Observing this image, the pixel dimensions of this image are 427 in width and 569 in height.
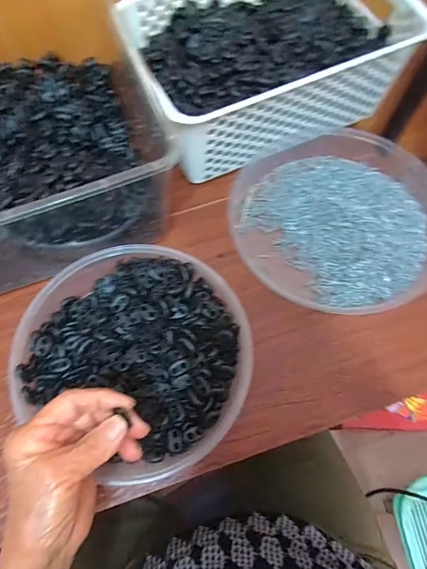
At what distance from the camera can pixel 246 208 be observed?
43.5 centimetres

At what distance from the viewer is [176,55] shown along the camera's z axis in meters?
0.42

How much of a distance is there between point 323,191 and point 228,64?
18.3cm

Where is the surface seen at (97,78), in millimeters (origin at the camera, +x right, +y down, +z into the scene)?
(-151, -264, 462)

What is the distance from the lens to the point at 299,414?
13.65 inches

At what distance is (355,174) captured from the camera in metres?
0.44

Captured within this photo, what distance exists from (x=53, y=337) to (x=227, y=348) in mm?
178

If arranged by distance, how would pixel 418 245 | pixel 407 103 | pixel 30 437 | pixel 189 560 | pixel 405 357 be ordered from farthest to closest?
1. pixel 407 103
2. pixel 418 245
3. pixel 405 357
4. pixel 189 560
5. pixel 30 437

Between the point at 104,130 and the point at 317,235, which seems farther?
the point at 104,130

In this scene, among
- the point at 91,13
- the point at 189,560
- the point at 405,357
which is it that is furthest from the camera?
the point at 91,13

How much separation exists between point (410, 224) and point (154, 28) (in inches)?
15.13

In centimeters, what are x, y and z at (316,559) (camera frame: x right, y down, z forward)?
(9.5, 25.7, 31.7)

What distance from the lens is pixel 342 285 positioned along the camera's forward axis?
39.0 cm

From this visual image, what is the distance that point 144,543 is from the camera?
42.3cm

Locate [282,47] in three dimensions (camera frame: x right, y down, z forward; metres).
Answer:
(0.076, -0.264, 0.417)

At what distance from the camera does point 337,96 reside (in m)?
0.42

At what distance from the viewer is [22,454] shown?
21.7cm

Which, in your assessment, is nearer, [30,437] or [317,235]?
[30,437]

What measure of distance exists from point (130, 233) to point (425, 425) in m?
0.71

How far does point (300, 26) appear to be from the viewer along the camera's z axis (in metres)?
0.43

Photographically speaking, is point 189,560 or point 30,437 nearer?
point 30,437

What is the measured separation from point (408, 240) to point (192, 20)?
0.36m

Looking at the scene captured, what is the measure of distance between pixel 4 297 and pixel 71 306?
8.9 centimetres
